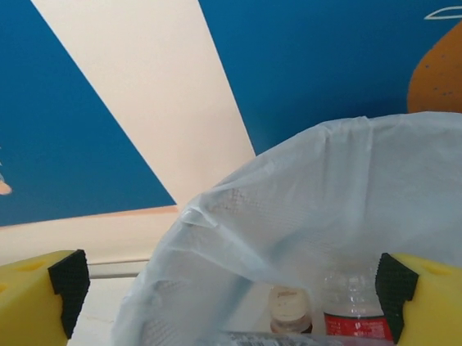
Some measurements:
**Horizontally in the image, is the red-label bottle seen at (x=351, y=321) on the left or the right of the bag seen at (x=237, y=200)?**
Right.

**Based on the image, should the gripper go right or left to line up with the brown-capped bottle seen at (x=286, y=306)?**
Right.

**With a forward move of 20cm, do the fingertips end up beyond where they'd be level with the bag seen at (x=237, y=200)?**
Yes.

